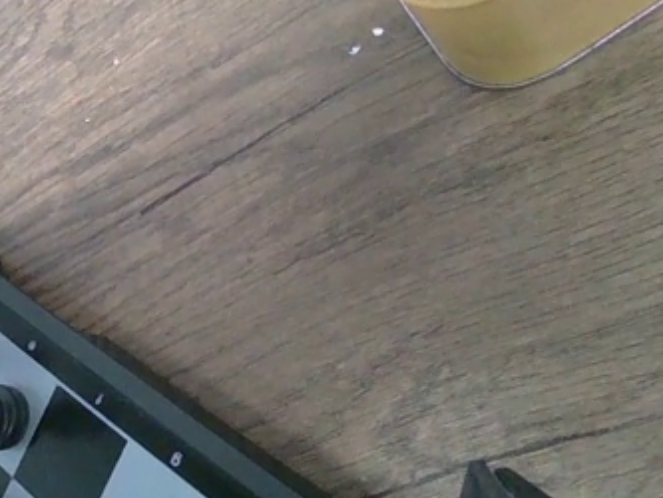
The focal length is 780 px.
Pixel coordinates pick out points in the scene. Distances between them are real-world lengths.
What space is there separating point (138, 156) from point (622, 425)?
158mm

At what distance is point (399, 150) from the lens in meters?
0.211

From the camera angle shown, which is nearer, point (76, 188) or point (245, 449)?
point (245, 449)

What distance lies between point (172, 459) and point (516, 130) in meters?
0.121

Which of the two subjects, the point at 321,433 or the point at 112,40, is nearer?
the point at 321,433

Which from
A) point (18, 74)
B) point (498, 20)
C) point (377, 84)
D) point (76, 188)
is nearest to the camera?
point (498, 20)

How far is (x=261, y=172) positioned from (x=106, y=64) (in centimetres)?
8.0

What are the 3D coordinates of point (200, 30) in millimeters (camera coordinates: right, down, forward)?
(-43, -71, 247)

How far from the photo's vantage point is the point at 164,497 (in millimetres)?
199

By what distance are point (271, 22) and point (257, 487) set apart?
0.135 m

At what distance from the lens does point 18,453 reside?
0.729 ft

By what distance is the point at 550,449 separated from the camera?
181 millimetres

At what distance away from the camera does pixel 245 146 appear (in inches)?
9.09

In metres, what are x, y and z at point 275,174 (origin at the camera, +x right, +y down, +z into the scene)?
(-0.017, -0.022, 0.225)

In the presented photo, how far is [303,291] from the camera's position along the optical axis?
0.214 metres

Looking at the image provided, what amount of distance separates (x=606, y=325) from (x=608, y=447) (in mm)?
26

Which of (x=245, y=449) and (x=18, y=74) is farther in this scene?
(x=18, y=74)

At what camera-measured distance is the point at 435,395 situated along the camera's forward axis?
0.194 metres

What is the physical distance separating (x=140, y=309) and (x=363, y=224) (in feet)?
0.248

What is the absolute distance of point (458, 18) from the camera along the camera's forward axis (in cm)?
16.7

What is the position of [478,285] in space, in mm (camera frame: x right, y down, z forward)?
(35, 9, 195)

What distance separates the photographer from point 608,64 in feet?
0.633

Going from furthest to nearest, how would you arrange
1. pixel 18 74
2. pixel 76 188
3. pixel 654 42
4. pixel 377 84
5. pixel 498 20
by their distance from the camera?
pixel 18 74 → pixel 76 188 → pixel 377 84 → pixel 654 42 → pixel 498 20
